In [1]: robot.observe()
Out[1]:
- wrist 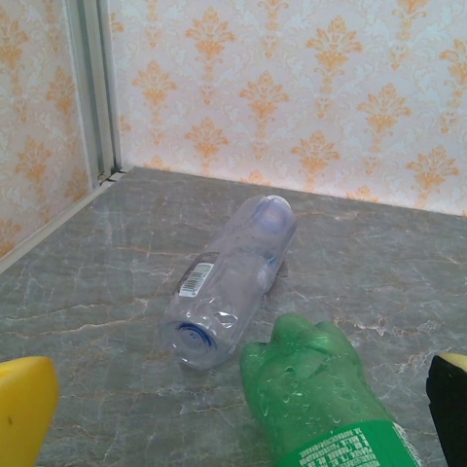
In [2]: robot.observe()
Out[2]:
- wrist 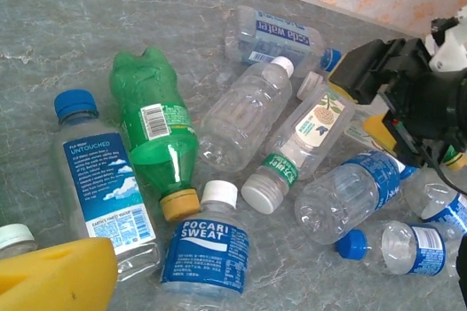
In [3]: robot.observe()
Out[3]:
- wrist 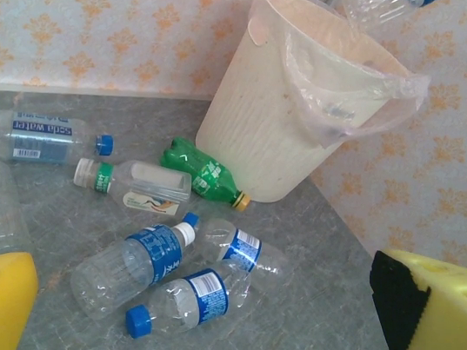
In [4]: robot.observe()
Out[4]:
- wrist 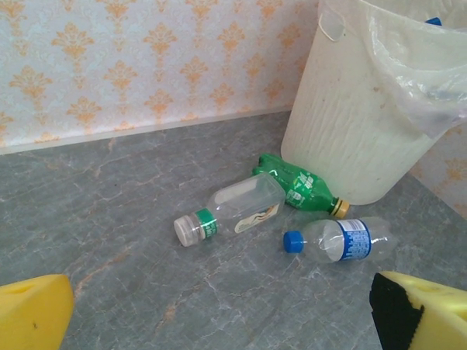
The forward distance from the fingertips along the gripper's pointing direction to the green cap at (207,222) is 0.27 metres.
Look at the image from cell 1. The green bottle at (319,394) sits 0.09 metres from the gripper's fingertips.
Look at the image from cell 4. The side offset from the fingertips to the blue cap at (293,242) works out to 0.10 metres to the right.
